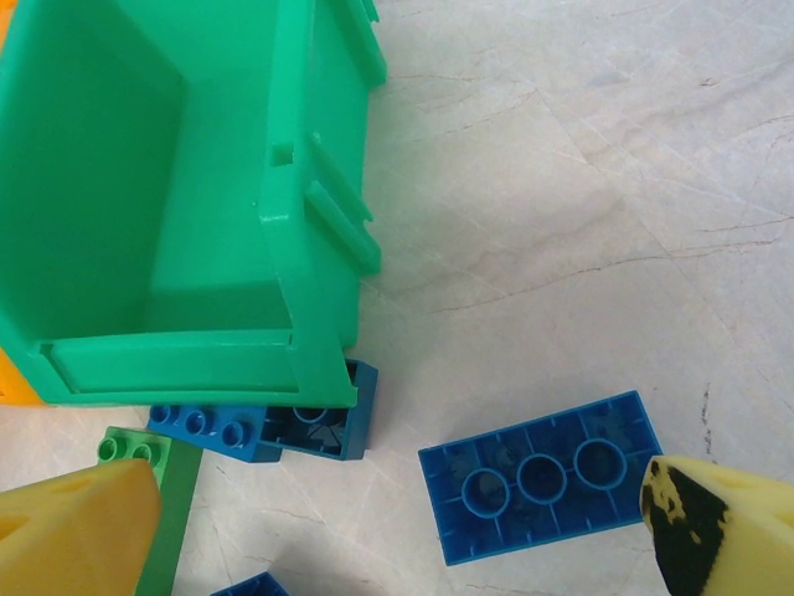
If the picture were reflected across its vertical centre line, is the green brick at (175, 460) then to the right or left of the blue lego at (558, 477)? right
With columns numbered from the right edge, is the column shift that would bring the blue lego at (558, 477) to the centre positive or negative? positive
